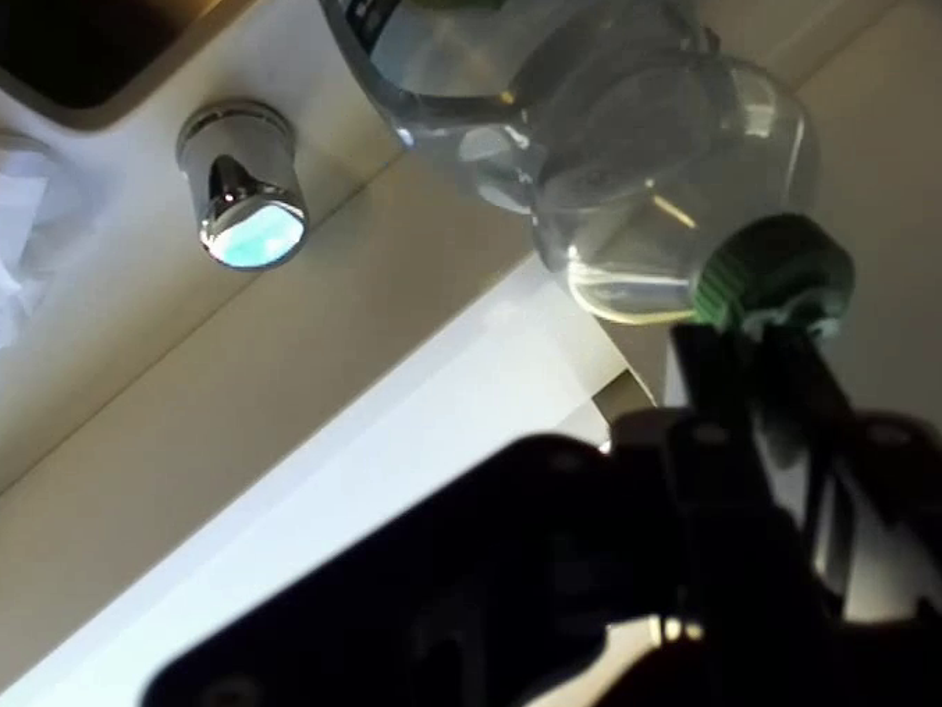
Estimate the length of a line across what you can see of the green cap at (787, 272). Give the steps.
Actual span: about 2.8 cm
Edge pixels: (698, 274), (853, 271)
Span in pixels = sqrt((853 - 698)^2 + (274 - 271)^2) = 155 px
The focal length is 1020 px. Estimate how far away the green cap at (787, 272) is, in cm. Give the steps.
Distance from the camera = focal length * actual span / span in pixels = 1020 * 2.8 / 155 = 18.4 cm
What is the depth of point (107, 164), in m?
0.406
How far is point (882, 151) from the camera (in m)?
0.373
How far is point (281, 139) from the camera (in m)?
0.416
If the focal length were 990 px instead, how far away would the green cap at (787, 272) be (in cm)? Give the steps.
Distance from the camera = focal length * actual span / span in pixels = 990 * 2.8 / 155 = 17.9 cm
